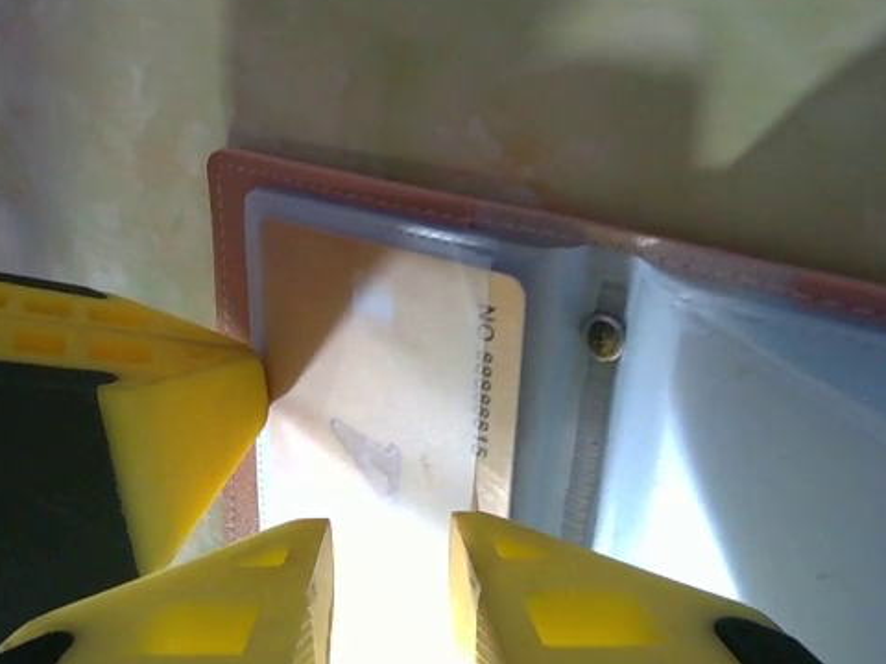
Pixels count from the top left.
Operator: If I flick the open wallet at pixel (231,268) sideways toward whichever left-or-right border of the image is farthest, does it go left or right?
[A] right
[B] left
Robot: A
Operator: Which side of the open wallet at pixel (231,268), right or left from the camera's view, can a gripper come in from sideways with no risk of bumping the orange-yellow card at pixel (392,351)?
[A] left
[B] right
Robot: A
